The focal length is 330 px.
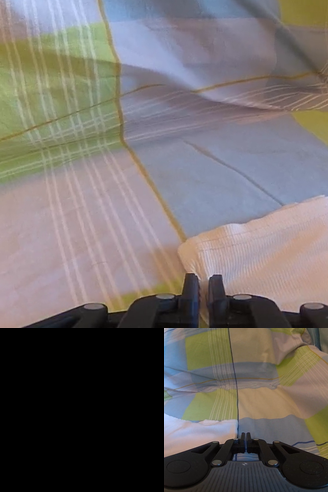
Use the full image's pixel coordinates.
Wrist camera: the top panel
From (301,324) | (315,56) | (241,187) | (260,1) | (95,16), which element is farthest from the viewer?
(315,56)

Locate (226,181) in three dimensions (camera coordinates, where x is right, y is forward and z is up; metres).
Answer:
(0.046, 0.240, -0.013)

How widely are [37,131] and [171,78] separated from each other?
114 millimetres

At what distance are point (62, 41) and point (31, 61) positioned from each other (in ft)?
0.08

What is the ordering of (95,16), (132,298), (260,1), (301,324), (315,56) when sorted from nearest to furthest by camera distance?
1. (301,324)
2. (132,298)
3. (95,16)
4. (260,1)
5. (315,56)

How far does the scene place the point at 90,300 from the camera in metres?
0.16

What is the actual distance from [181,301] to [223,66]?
22.8cm

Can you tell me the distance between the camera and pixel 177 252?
188 millimetres

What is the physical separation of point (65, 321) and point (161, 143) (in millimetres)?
212

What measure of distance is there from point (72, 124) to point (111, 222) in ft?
0.28

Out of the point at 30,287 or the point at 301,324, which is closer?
the point at 301,324

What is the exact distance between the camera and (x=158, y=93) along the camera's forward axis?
269 millimetres

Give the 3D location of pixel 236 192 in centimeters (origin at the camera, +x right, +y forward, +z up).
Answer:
(5.2, 23.1, -2.0)

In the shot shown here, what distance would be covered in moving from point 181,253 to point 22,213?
118 mm

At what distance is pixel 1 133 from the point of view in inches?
8.72

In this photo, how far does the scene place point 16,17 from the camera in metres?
0.18

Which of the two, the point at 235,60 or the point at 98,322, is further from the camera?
the point at 235,60

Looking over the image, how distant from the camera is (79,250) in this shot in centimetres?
19.1

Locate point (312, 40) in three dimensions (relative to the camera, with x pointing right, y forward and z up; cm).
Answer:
(16.0, 32.6, 14.3)

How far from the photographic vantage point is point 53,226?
0.21 m

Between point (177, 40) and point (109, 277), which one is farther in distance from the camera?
point (177, 40)

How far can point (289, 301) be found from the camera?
0.15 m

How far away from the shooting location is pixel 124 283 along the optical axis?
0.17 metres
